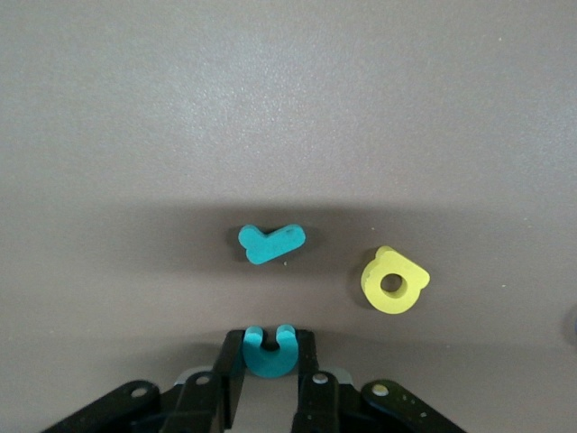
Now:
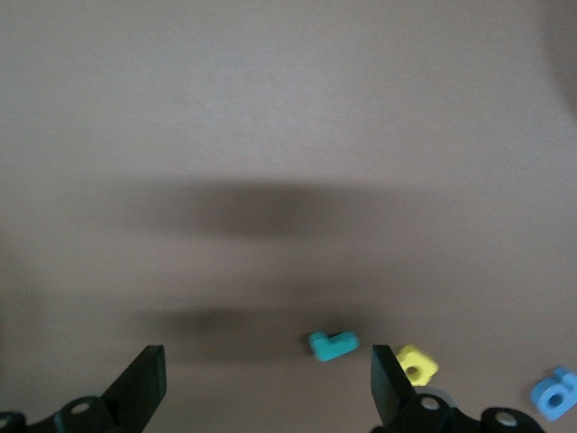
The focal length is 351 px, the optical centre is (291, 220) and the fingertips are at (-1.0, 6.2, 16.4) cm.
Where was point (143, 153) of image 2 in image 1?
out of view
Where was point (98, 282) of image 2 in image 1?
out of view
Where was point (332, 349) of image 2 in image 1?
[267, 245]
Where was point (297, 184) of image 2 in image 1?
out of view
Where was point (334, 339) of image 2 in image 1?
[273, 233]
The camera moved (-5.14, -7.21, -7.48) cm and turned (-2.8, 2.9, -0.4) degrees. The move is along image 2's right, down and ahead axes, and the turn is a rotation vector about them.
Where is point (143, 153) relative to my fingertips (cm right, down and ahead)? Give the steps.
In image 1: out of view, so can't triangulate
Depth ~ 18.9 cm
Right of the camera = (x - centre x) * depth / focal length = (143 - 291) * 18.9 / 351 = -8.0 cm
Down from the camera = (y - centre y) * depth / focal length = (153 - 220) * 18.9 / 351 = -3.6 cm
Offset = (right, down, depth) - fingertips = (-8.0, -3.6, 18.9) - (-1.0, 6.2, 16.4) = (-7.0, -9.8, 2.5) cm
Between the fingers? no
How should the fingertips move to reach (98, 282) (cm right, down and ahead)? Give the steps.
In image 1: out of view, so can't triangulate
Depth ~ 20.0 cm
Right of the camera = (x - centre x) * depth / focal length = (98 - 291) * 20.0 / 351 = -11.0 cm
Down from the camera = (y - centre y) * depth / focal length = (282 - 220) * 20.0 / 351 = 3.5 cm
Offset = (right, down, depth) - fingertips = (-11.0, 3.5, 20.0) - (-1.0, 6.2, 16.4) = (-10.0, -2.7, 3.6) cm
Between the fingers? no
